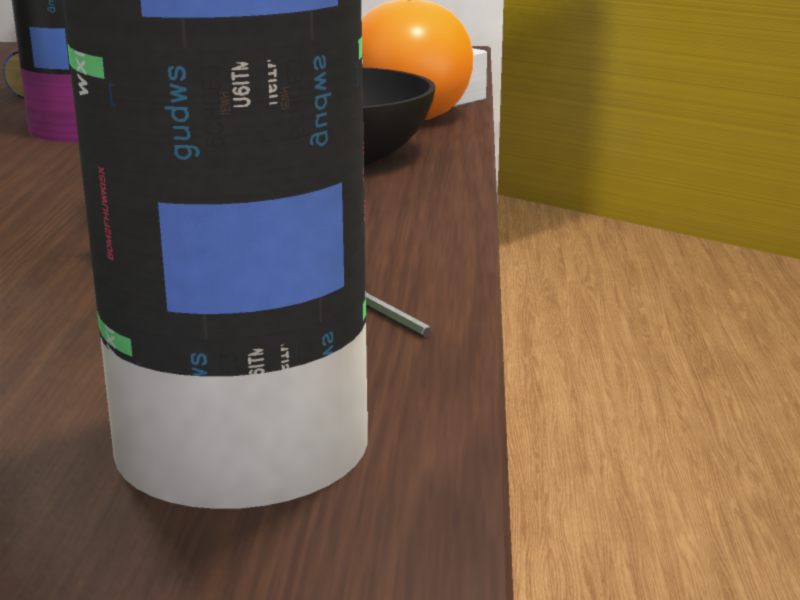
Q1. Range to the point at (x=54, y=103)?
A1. 67.1 cm.

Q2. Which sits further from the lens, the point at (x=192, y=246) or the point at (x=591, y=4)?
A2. The point at (x=591, y=4).

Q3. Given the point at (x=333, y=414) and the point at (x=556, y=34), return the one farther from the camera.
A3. The point at (x=556, y=34).

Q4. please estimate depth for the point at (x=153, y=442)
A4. 31.2 cm.

